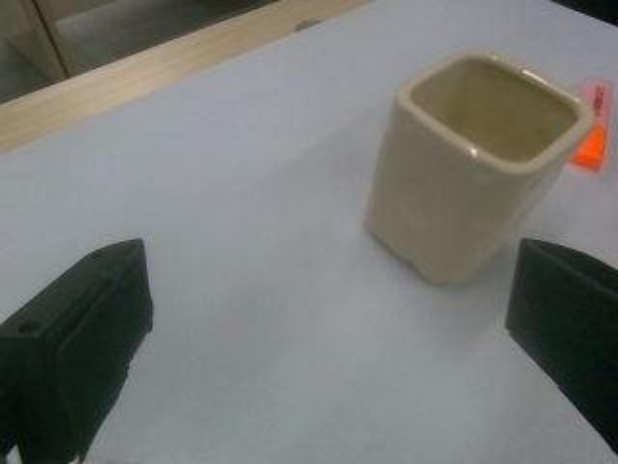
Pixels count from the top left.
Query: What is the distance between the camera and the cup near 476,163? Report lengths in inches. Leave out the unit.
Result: 7.5
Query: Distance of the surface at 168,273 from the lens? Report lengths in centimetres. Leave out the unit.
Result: 26.1
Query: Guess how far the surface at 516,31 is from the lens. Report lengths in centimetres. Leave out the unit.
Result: 47.4
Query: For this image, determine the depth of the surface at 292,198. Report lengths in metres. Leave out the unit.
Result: 0.306
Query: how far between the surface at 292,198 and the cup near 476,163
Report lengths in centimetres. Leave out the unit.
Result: 14.5
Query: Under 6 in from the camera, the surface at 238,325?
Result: nope
